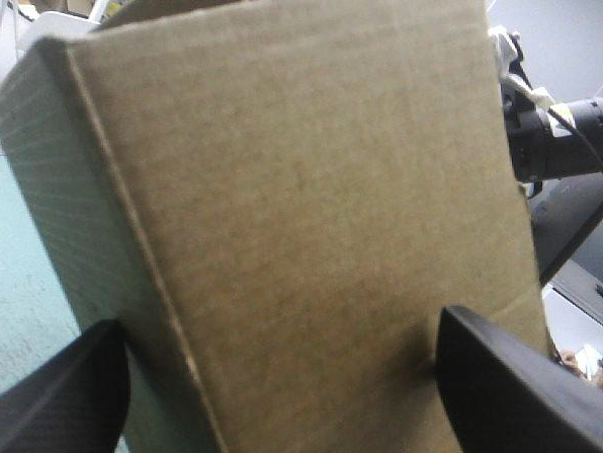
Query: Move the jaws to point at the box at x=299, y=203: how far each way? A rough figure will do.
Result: 0.00m to the right and 0.04m up, roughly.
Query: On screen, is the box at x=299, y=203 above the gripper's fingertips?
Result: Yes.
